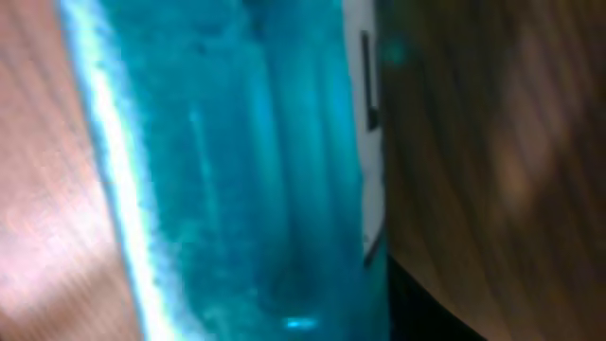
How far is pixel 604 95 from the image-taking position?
7.3 centimetres

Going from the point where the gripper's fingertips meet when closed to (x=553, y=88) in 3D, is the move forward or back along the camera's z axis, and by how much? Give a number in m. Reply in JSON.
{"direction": "back", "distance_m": 0.020}

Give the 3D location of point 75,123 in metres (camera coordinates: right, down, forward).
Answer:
(-0.080, -0.016, 0.109)

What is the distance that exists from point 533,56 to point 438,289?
0.069m

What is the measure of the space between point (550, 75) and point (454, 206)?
40mm

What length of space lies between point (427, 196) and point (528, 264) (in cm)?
3.4

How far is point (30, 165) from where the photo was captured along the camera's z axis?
0.386 ft

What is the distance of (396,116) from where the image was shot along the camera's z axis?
0.084 meters

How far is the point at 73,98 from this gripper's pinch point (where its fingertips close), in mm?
100

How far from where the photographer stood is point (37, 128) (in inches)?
4.42

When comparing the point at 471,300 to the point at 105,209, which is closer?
the point at 471,300

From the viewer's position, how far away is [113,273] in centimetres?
12.3

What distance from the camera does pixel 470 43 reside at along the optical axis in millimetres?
76

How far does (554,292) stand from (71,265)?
0.566 ft

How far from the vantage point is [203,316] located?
0.054 metres

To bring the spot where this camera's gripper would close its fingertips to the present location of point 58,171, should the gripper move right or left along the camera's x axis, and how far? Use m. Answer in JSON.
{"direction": "left", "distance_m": 0.092}

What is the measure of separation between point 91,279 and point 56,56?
0.087m

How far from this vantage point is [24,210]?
124 millimetres

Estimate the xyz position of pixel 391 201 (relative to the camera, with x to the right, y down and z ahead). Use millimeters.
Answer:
(27, 9, 90)

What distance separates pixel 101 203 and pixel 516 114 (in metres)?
0.138

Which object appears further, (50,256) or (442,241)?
(50,256)

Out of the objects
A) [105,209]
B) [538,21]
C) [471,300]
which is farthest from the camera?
[105,209]

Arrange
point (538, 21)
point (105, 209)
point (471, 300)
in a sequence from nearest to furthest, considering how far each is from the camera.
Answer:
point (538, 21) < point (471, 300) < point (105, 209)

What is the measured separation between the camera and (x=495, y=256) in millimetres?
88

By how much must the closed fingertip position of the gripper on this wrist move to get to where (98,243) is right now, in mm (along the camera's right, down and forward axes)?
(-80, -5, 26)

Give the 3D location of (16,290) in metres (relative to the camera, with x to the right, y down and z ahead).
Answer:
(-0.128, 0.055, 0.138)
